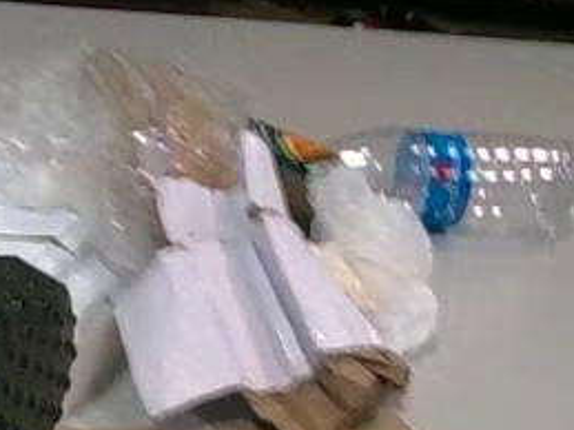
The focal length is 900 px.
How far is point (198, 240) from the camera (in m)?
0.289
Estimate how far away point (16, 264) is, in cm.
9.2
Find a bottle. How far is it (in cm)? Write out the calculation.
Pixel: (473, 185)
Opposite edges: (449, 231), (459, 131)
Span in the image = √((459 − 449)² + (231 − 131)²) = 100 px
Actual span ≈ 4.9 cm
Distance from the camera = focal length × actual span ÷ span in the image = 900 × 4.9 ÷ 100 = 44.1 cm
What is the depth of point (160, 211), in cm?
29.1
